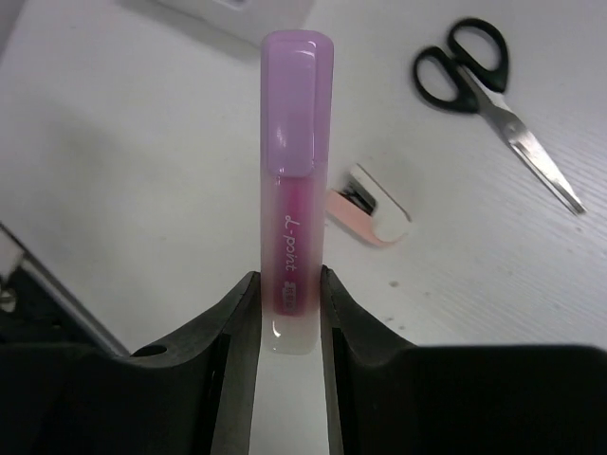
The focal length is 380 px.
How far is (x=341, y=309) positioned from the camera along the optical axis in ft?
0.327

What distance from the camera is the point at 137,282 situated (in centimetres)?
36.7

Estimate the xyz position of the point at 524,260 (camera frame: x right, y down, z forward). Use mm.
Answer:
(150, 21, 254)

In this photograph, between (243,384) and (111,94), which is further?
(111,94)

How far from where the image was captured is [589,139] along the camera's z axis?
243 millimetres

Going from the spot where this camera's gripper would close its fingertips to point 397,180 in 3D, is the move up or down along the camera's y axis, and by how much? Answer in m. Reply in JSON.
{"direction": "up", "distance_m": 0.057}

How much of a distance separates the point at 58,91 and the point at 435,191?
41.7 centimetres

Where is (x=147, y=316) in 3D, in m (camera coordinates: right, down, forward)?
(-0.153, 0.084, 0.362)

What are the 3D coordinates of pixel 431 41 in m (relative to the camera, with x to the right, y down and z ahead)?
(0.095, -0.142, 0.279)

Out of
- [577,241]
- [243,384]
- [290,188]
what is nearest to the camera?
[243,384]

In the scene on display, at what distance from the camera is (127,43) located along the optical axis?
38.2 cm

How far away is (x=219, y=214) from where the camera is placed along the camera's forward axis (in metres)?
0.338

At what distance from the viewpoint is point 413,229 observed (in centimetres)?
28.0

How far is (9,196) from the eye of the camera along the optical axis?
43.7cm

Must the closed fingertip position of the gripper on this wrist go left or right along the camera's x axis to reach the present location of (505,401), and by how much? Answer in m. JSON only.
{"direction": "right", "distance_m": 0.022}

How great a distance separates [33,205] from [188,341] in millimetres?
449

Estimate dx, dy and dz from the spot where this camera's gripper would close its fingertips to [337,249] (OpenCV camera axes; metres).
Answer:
(0.031, -0.004, 0.150)

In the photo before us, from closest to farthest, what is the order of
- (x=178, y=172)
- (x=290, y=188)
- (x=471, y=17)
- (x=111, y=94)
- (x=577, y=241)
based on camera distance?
(x=290, y=188) < (x=577, y=241) < (x=471, y=17) < (x=178, y=172) < (x=111, y=94)

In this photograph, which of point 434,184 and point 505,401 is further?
point 434,184

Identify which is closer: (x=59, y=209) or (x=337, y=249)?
(x=337, y=249)

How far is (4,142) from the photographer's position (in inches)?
17.43

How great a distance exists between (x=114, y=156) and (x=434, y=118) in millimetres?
311

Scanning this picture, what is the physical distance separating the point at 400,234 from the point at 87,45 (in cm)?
39.0

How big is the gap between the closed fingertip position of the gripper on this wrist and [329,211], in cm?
13.9

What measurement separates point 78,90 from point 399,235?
0.378m

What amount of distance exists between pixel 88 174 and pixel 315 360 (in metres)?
0.304

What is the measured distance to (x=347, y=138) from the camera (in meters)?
0.299
